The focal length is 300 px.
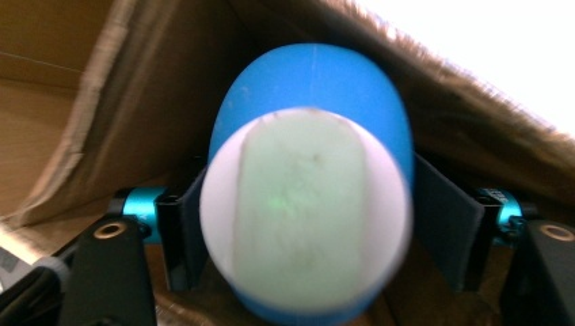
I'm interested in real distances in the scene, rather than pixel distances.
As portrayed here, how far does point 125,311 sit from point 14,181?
8.0 centimetres

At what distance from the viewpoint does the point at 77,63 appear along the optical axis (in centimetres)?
19.1

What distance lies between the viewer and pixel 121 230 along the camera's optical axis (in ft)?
0.226

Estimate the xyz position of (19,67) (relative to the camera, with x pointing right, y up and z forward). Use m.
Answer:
(-0.145, 0.052, 0.158)

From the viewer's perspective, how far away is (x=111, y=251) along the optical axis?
62 mm

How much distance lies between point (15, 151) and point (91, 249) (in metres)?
0.079

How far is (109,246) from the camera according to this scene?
6.4cm

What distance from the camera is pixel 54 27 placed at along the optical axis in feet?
0.542

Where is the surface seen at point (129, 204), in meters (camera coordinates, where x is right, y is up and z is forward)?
(-0.043, -0.011, 0.079)

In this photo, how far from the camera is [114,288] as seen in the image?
0.179 ft

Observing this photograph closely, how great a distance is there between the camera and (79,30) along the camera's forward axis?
7.09 inches

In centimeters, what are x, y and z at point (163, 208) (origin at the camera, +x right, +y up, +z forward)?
(-3.2, -1.2, 7.5)

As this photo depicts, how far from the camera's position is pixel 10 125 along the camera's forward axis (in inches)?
4.72

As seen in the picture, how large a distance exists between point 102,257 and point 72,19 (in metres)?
0.176

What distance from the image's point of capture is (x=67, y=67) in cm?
18.6
